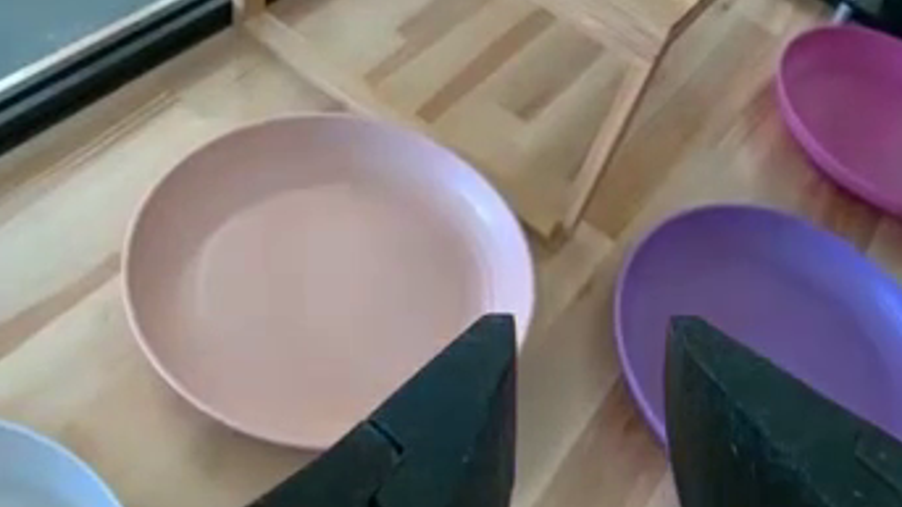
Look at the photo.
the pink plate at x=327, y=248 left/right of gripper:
left
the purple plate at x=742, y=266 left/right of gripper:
right
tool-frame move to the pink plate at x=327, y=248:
left: 11.5 cm, then down: 11.9 cm, then forward: 32.0 cm
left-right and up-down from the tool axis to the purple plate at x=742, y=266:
right: 12.0 cm, then down: 15.2 cm
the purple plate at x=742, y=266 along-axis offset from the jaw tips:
37.2 cm
